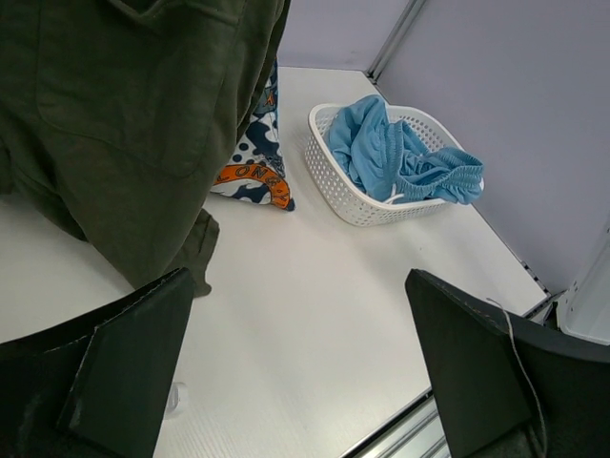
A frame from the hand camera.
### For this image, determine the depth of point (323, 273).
0.551 m.

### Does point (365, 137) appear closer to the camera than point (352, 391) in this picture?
no

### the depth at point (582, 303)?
I'd say 0.432 m.

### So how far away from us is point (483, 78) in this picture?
Close to 0.826 m.

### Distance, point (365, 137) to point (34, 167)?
Close to 0.488 m.

